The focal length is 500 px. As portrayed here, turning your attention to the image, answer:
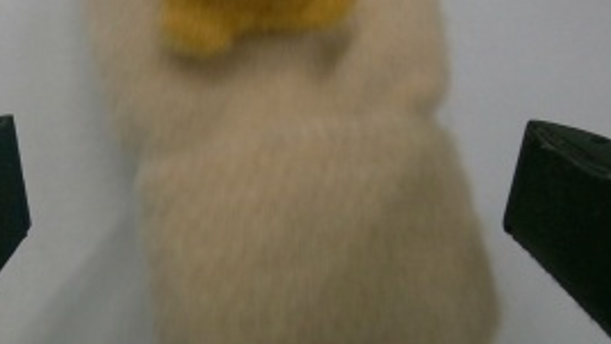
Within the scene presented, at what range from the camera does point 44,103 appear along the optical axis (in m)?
0.139

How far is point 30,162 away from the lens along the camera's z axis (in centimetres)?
13.2

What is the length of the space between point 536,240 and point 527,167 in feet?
0.038

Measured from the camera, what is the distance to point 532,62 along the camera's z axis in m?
0.176

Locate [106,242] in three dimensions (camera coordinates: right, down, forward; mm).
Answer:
(-54, 19, 130)

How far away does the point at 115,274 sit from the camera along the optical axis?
0.127 meters

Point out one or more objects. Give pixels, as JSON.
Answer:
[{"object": "cream glove", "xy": [299, 217]}]

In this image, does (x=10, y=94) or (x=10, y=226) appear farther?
(x=10, y=94)

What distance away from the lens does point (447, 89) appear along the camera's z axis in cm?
16.6

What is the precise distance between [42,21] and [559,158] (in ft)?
0.485

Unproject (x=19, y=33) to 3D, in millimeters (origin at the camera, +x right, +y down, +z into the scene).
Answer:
(-91, -44, 145)

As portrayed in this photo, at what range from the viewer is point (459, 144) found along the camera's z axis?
0.162 metres

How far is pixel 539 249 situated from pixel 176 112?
68 mm

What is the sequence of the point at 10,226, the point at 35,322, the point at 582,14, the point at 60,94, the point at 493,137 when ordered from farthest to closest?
1. the point at 582,14
2. the point at 493,137
3. the point at 60,94
4. the point at 35,322
5. the point at 10,226

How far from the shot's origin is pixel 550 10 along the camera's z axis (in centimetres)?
18.5

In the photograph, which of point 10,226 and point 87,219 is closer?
point 10,226

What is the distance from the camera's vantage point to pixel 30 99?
5.45 inches

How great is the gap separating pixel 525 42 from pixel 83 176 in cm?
15.1
